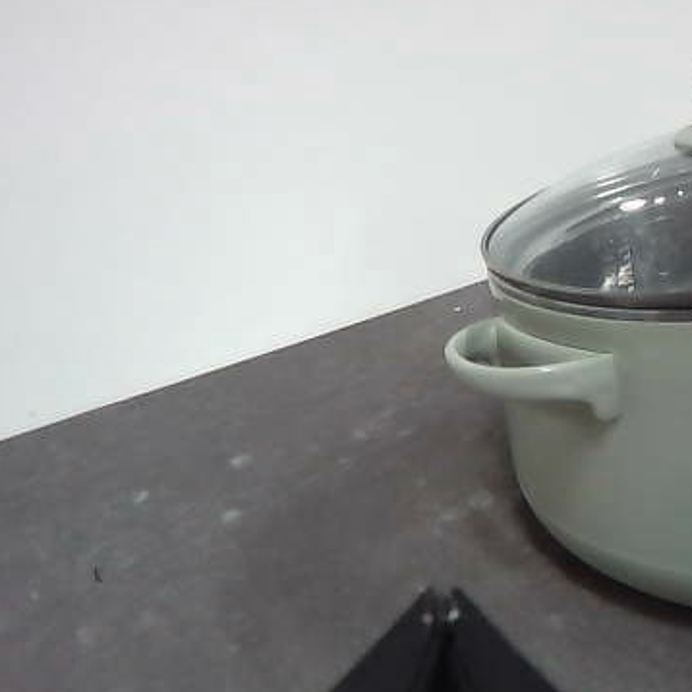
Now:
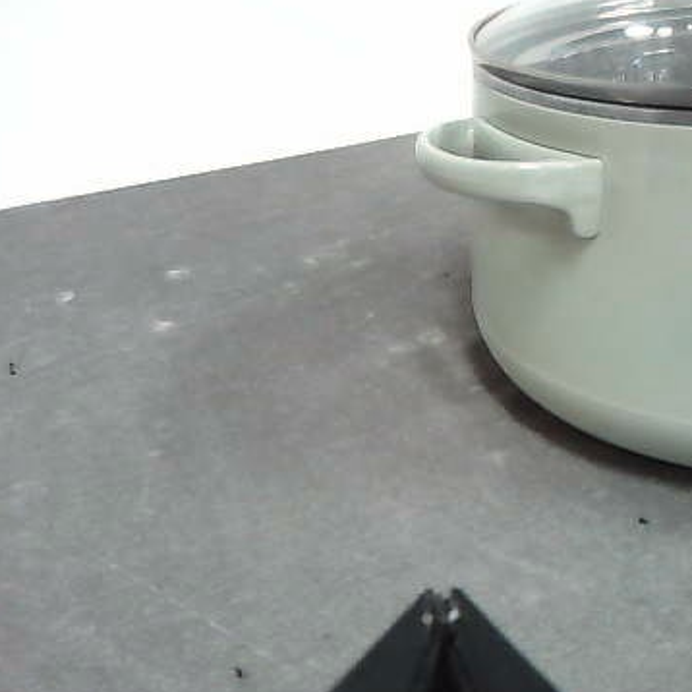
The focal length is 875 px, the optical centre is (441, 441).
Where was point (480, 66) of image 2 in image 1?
[493, 273]
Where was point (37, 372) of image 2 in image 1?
[121, 575]
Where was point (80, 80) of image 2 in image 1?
[139, 292]
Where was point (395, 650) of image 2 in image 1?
on the gripper
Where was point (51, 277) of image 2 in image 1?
[125, 477]
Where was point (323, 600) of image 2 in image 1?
out of view
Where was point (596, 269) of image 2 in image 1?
[623, 446]
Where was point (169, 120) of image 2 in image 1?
[220, 315]
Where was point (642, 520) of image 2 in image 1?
out of view
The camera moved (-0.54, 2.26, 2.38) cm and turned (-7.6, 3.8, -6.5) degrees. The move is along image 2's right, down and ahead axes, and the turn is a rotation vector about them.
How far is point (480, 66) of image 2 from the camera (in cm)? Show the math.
Match in image 1: (493, 273)
Lens distortion: small
Corrected for the turn = (493, 273) rotated by (7.6, -3.8, 6.5) degrees = (462, 154)
Shift in y = 154 - 66 = 88 px
Pixels from centre = 154 - 441 = -287 px
Depth = (focal length · move down - pixels from centre · move ahead) / shift = (875 · 2.26 - (-287) · 2.38) / 88 = (1977.5 - (-683.06)) / 88 = 2660.56 / 88 = 30.2 cm
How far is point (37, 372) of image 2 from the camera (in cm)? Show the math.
Match in image 1: (121, 575)
Lens distortion: small
Corrected for the turn = (121, 575) rotated by (7.6, -3.8, 6.5) degrees = (50, 419)
Shift in y = 419 - 372 = 47 px
Pixels from centre = 419 - 441 = -22 px
Depth = (focal length · move down - pixels from centre · move ahead) / shift = (875 · 2.26 - (-22) · 2.38) / 47 = (1977.5 - (-52.36)) / 47 = 2029.86 / 47 = 43.2 cm
